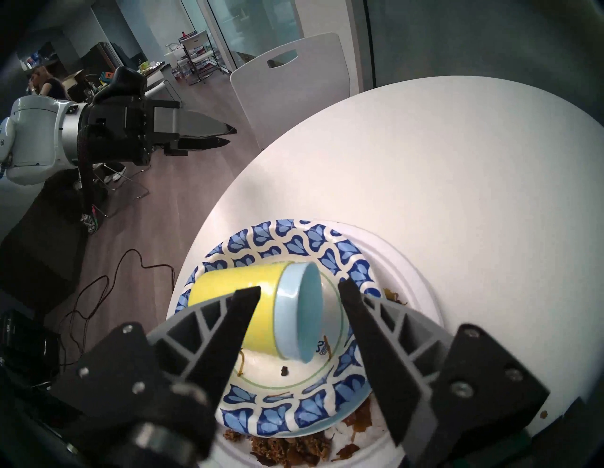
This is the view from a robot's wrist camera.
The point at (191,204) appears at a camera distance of 176.0 cm.
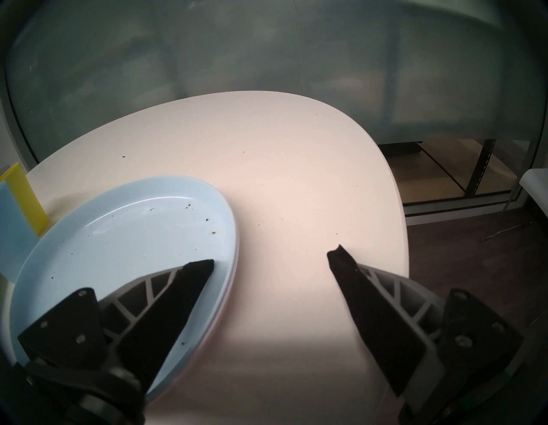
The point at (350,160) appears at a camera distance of 20.3 cm.
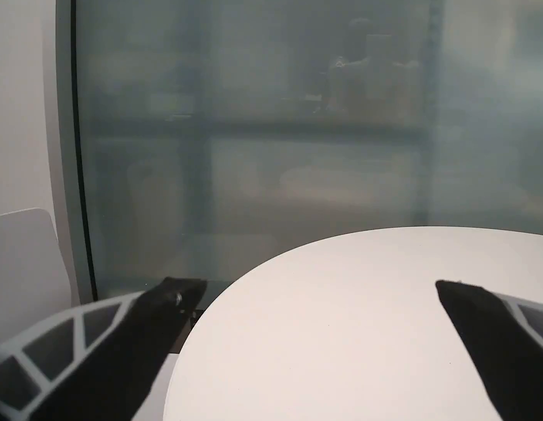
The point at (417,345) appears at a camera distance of 42.0 cm.
